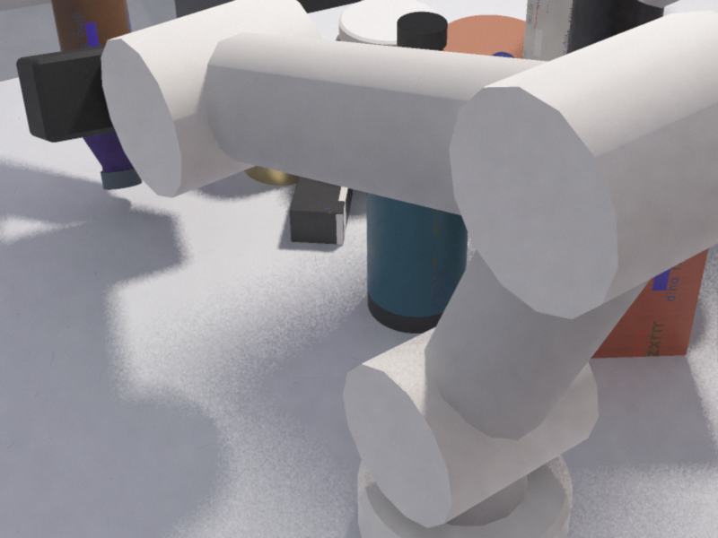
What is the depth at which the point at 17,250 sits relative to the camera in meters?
0.89

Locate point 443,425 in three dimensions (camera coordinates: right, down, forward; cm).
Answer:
(4.0, 7.4, 57.1)

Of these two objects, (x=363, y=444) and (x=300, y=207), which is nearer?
(x=363, y=444)

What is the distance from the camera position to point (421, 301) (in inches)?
31.31

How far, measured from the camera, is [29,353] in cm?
80.1

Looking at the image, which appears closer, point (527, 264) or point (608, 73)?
point (608, 73)

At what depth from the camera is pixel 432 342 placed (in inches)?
23.00

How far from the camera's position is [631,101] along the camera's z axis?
0.41 metres

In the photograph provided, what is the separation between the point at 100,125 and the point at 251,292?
0.16 m

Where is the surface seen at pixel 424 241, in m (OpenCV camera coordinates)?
(0.042, -0.017, 0.765)

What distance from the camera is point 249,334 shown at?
2.670 feet

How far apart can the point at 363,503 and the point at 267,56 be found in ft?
0.81

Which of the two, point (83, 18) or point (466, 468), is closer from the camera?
point (466, 468)

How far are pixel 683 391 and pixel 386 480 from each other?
237mm

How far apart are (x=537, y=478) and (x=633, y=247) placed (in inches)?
11.06

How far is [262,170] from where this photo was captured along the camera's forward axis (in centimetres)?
95.0

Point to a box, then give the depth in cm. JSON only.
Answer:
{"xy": [319, 212], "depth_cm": 87.6}

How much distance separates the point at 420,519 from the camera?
0.62 meters
